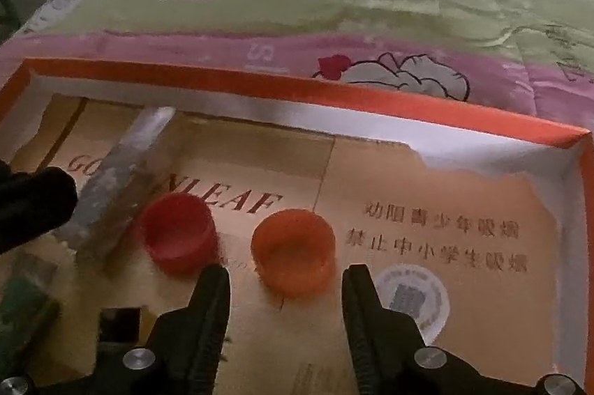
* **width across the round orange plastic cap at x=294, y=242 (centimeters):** 2.9
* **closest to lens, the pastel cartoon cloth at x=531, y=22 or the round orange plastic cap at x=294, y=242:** round orange plastic cap
